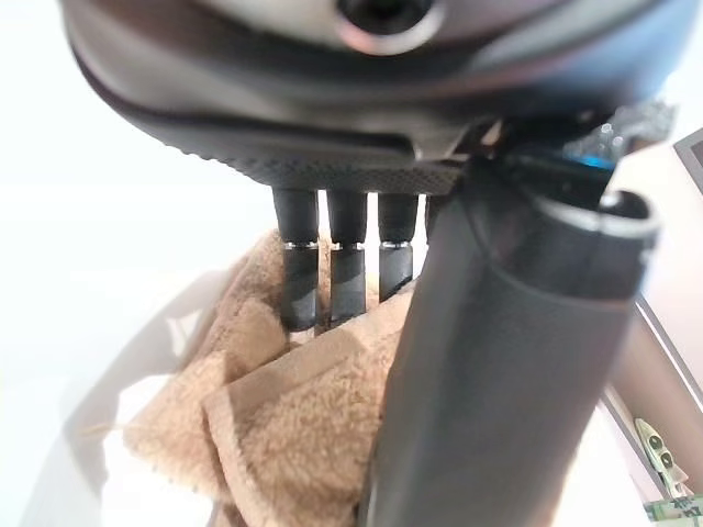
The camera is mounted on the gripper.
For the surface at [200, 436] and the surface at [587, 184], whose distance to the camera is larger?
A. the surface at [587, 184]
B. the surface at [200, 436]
B.
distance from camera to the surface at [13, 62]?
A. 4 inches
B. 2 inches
A.
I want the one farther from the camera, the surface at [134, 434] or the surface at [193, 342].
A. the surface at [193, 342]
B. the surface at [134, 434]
A.
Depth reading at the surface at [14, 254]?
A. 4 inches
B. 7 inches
A.
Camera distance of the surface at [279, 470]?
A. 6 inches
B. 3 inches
B.
